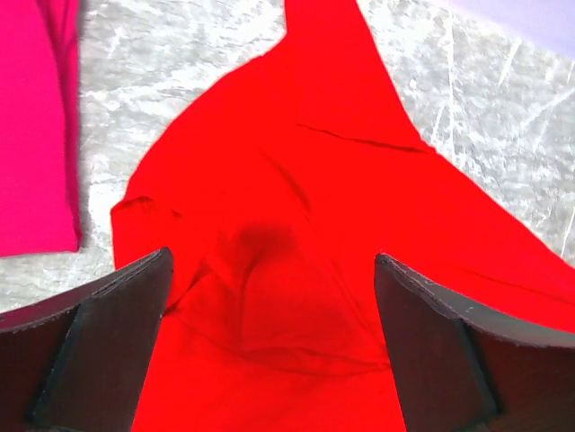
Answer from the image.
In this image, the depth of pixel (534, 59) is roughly 39.5 cm.
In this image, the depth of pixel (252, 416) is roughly 28.7 cm.
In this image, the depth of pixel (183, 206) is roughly 28.2 cm.
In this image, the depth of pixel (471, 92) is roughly 37.0 cm.
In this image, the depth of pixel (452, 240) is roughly 34.3 cm.
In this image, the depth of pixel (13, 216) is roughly 23.5 cm.
